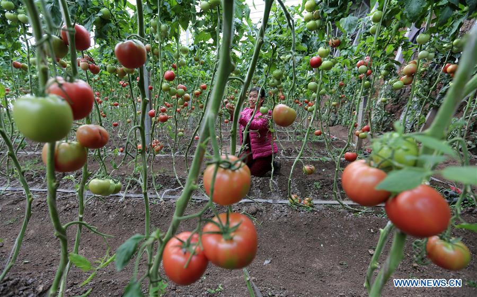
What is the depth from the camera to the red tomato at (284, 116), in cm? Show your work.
Opposite edges: (272, 115), (296, 115)
True span across the view: about 12.0 cm
Span in the image = 296 - 272 = 24 px
Focal length: about 230 px
Distance from the camera = focal length * true span / span in the image = 230 * 12.0 / 24 = 115.0 cm
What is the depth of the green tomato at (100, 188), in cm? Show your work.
Opposite edges: (87, 185), (110, 185)
True span across the view: about 9.7 cm
Span in the image = 110 - 87 = 23 px
Distance from the camera = focal length * true span / span in the image = 230 * 9.7 / 23 = 97.0 cm
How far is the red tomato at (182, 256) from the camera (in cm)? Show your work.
Opposite edges: (185, 231), (185, 285)
True span across the view: about 10.1 cm
Span in the image = 285 - 231 = 54 px
Distance from the camera = focal length * true span / span in the image = 230 * 10.1 / 54 = 43.0 cm
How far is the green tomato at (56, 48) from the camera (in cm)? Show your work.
Opposite edges: (50, 38), (67, 53)
True span across the view: about 5.9 cm
Span in the image = sqrt((67 - 50)^2 + (53 - 38)^2) = 23 px
Distance from the camera = focal length * true span / span in the image = 230 * 5.9 / 23 = 59.0 cm
